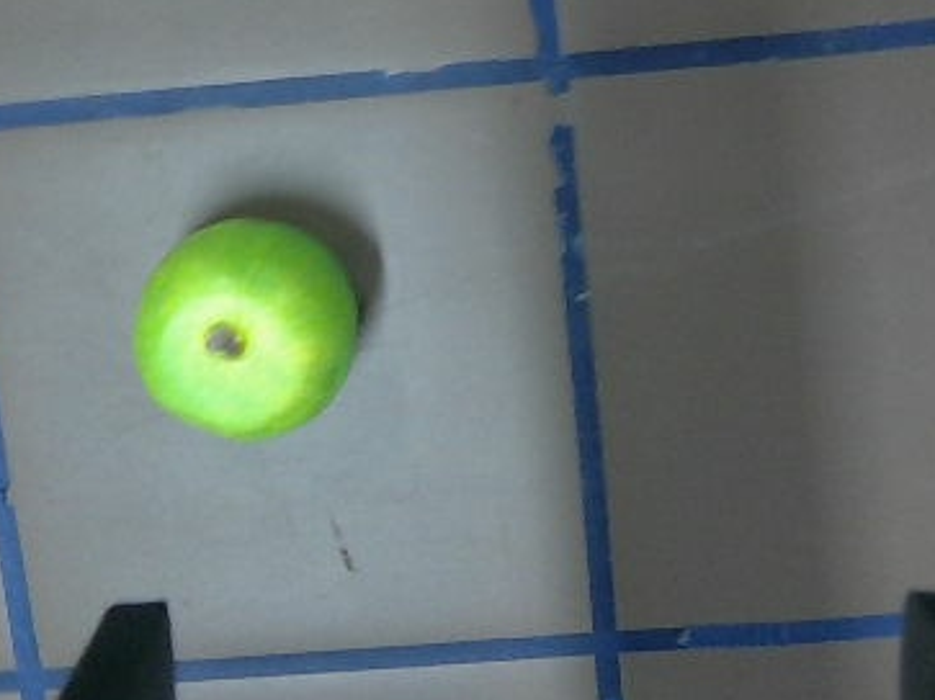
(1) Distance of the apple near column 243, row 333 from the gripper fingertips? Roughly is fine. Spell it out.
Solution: twenty-six centimetres
